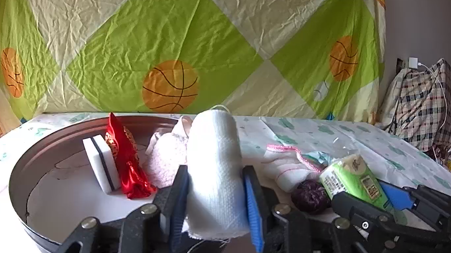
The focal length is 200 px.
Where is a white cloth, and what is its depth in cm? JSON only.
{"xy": [216, 212], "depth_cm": 9.5}
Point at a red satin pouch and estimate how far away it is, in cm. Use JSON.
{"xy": [136, 185], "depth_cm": 20.9}
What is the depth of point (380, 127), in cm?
60.1
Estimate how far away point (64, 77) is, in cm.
43.4
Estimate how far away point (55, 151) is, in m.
0.226
